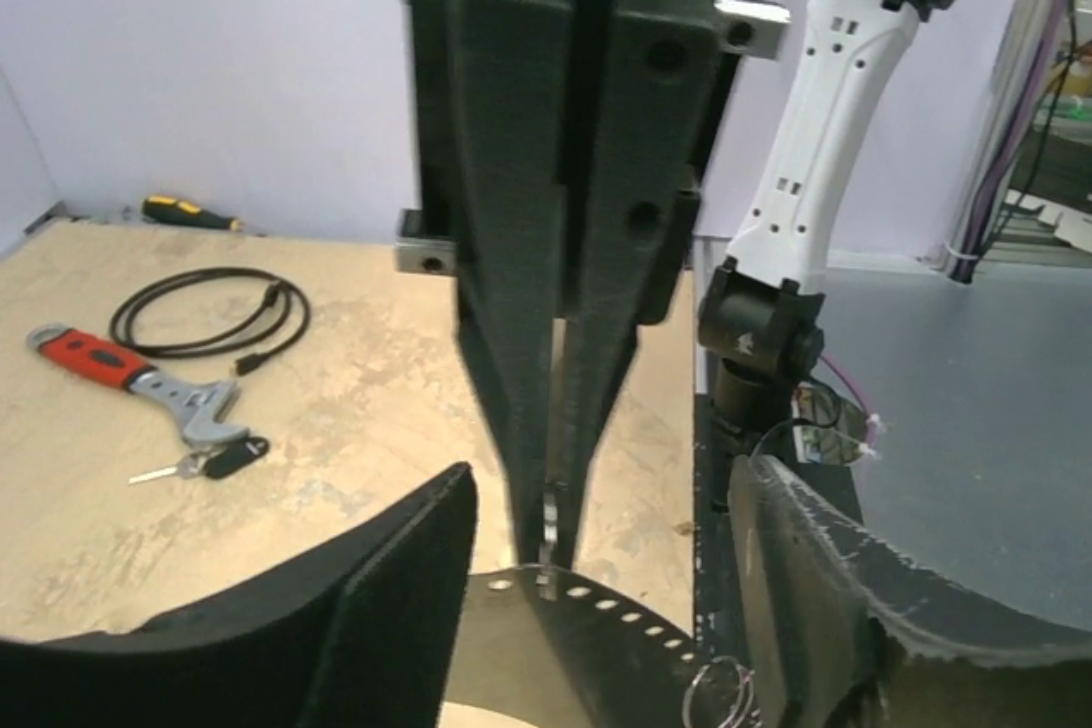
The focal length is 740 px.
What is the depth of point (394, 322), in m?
0.70
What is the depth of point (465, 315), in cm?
19.5
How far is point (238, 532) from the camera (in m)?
0.51
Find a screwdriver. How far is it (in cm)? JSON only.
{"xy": [169, 210], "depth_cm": 83.5}
